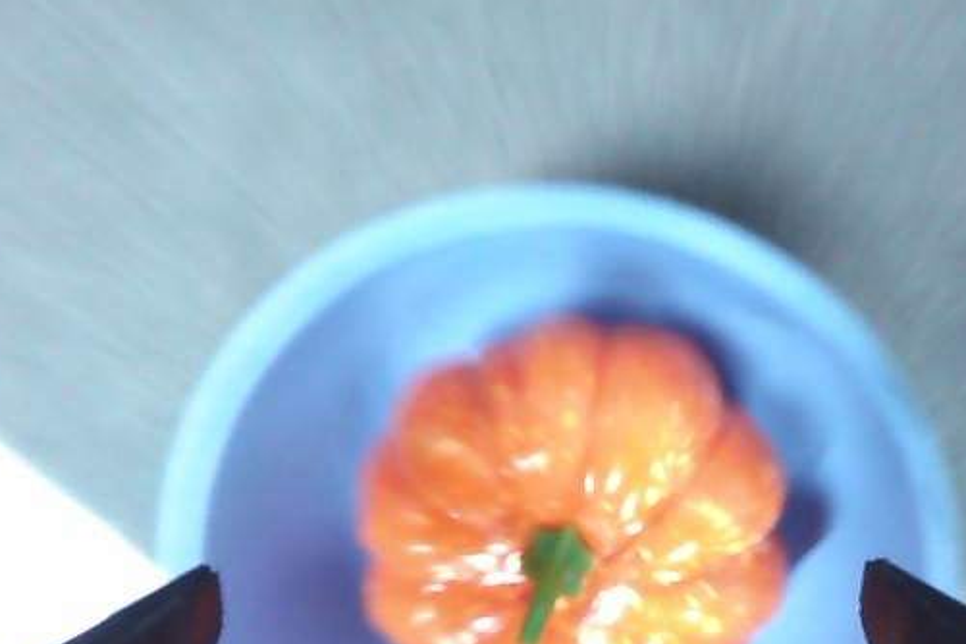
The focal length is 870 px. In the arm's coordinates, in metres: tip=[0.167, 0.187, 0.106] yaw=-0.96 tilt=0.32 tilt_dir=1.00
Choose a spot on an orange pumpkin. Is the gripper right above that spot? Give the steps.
Orange pumpkin: at (573, 502)
Going straight down, the gripper lands at: (563, 543)
Error right in the image ≈ 0.002 m
Error up in the image ≈ 0.007 m
Image right, in the arm's axes = (cos(yaw), sin(yaw)) = (cos(-0.96), sin(-0.96)) = (0.574, -0.819)
Image up, in the arm's axes = (-sin(yaw), cos(yaw)) = (0.819, 0.574)
Move = error right × image right + error up × image up = 0.002 × (0.574, -0.819) + 0.007 × (0.819, 0.574) = (0.007, 0.002) m
Target = tip + move = (0.167, 0.187) + (0.007, 0.002) = (0.174, 0.189) m
Length of the move = √(0.007² + 0.002²) = 0.007 m
Lined up (within 0.02 m)? 0.007 < 0.02, so yes
